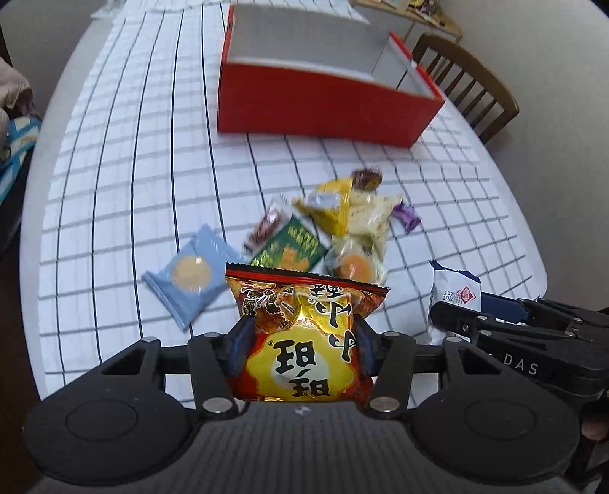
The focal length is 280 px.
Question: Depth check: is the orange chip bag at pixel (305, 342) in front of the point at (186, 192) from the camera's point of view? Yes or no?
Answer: Yes.

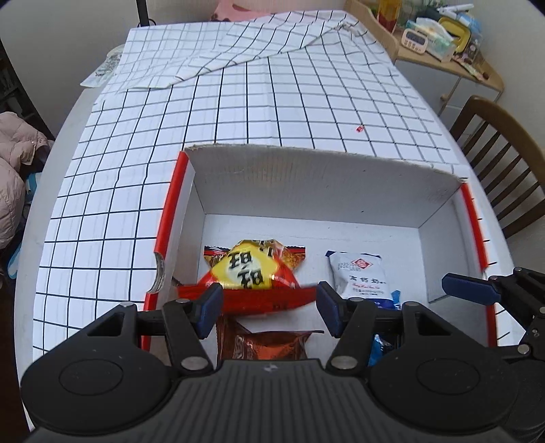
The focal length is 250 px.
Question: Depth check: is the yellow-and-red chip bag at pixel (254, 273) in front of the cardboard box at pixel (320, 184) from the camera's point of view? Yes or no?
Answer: Yes.

